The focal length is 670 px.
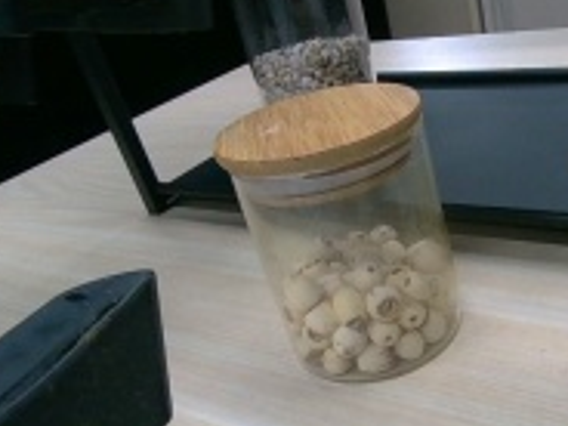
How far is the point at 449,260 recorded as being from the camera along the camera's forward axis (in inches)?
9.22

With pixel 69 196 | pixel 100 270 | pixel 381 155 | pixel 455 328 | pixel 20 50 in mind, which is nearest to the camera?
pixel 381 155

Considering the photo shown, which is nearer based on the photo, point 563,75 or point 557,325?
point 557,325

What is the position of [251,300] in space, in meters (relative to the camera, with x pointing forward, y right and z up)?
(0.316, -0.014, -0.041)

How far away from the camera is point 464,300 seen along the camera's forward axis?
0.264 metres

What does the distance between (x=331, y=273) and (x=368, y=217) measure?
2.3cm

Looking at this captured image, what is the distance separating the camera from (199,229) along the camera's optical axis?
0.407 metres

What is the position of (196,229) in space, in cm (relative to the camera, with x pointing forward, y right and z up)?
(40.8, -4.9, -1.0)

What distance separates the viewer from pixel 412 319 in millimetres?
223

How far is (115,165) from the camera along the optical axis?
0.568m

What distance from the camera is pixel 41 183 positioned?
573 mm

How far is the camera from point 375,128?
19.8cm

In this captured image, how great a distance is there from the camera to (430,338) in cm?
23.0

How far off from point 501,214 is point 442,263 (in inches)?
3.26

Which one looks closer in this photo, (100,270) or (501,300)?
(501,300)

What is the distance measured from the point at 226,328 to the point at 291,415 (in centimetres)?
7.4

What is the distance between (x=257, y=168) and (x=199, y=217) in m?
0.225

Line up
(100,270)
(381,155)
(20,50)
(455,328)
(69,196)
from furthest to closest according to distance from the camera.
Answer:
(69,196) > (100,270) > (20,50) > (455,328) > (381,155)

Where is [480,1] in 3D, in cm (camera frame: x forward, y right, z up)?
(210.3, 62.5, 67.7)

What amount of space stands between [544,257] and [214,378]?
0.146m

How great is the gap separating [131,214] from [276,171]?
0.277m

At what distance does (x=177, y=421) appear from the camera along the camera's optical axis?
0.822 feet

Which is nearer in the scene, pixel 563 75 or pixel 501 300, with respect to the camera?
pixel 501 300
